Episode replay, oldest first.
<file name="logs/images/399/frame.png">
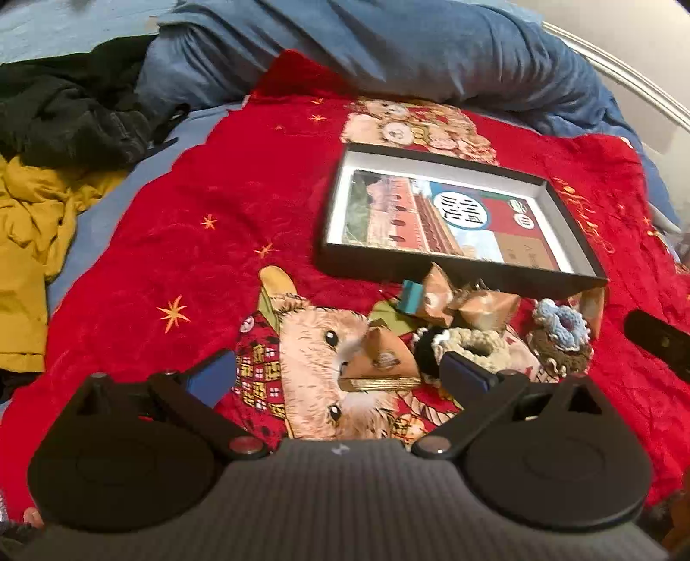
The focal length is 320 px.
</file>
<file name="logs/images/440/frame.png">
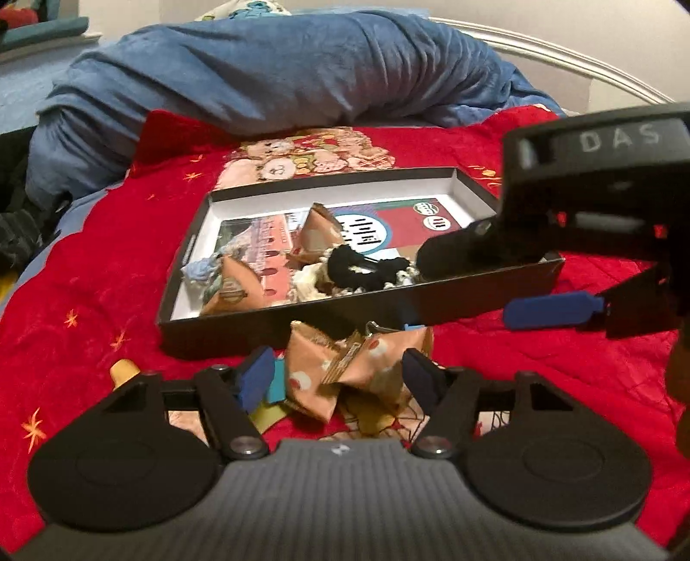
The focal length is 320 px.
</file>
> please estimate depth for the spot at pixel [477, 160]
It's about 512 millimeters away.
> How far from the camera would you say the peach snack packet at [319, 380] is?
176 millimeters or so.
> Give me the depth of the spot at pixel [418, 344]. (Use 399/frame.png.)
I'd say 246 millimeters.
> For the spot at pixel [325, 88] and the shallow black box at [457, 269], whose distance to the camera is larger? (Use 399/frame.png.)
The spot at pixel [325, 88].
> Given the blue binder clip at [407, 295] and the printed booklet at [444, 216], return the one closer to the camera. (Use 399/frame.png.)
That would be the blue binder clip.
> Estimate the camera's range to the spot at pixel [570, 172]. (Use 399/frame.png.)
528 millimeters from the camera.
